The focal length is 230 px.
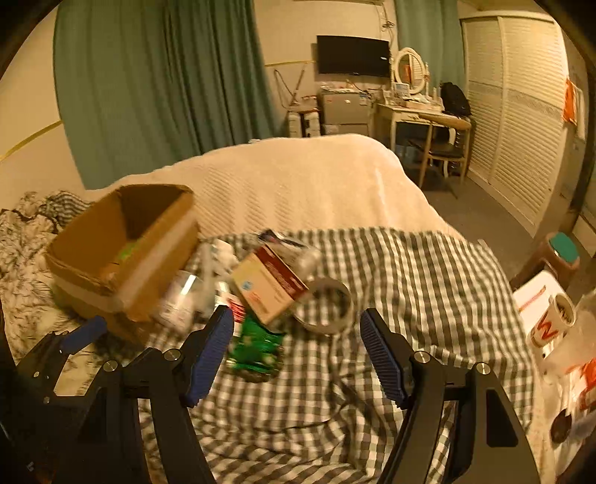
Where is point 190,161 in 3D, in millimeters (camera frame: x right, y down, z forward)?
(-343, -283, 644)

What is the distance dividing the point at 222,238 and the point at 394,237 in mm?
314

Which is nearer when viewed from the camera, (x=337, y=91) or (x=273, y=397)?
(x=273, y=397)

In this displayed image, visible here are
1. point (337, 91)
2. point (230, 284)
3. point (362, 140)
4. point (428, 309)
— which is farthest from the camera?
point (337, 91)

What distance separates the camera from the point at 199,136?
1.996 metres

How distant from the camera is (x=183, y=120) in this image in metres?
1.792

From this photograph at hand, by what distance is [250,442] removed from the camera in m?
0.178

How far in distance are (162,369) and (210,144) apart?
2.470m

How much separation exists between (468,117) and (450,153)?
757 mm

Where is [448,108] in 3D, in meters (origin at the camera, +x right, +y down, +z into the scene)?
(1.493, -1.395, 1.583)

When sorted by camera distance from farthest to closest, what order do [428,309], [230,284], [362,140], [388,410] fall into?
[362,140] > [230,284] > [428,309] > [388,410]

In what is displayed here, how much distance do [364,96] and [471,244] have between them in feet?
5.987

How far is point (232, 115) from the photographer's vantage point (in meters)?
1.922

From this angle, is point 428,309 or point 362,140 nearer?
point 428,309

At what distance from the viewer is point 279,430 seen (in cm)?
19.2

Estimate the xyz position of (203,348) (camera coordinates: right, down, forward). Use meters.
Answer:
(-0.038, 0.040, 0.082)

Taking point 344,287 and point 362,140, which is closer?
point 344,287

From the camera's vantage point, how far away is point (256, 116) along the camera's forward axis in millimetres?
1916

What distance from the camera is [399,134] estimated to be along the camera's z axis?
1.694 meters

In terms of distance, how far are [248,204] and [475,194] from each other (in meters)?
2.167

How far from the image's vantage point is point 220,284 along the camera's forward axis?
0.306 m

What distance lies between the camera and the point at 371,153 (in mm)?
617

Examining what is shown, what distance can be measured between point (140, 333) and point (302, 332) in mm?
239
